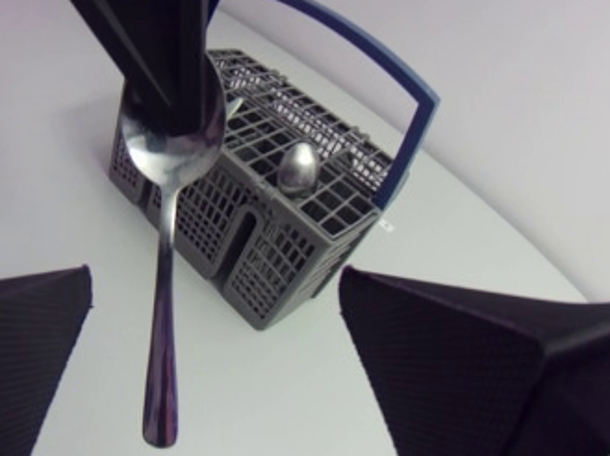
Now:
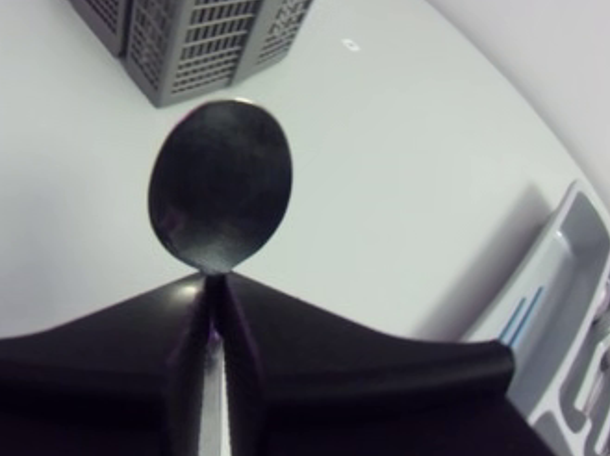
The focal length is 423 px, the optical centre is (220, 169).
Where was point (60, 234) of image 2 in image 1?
out of view
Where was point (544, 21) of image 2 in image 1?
[536, 161]
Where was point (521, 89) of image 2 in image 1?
[516, 223]
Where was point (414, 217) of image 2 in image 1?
hidden
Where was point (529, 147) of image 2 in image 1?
[531, 280]
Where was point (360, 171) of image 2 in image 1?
hidden
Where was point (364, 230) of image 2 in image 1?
hidden
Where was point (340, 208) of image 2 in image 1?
hidden
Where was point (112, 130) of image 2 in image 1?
[226, 359]
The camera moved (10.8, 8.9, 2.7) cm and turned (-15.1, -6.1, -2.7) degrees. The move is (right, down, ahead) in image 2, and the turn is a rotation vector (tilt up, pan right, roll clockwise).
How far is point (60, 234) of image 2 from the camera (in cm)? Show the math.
Match in image 1: out of view, so can't triangulate
Depth by eye ≈ 23.8 cm
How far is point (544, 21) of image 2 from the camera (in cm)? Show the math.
Match in image 1: (536, 161)
Lens distortion: too large to triangulate
Depth by eye ≈ 44.0 cm
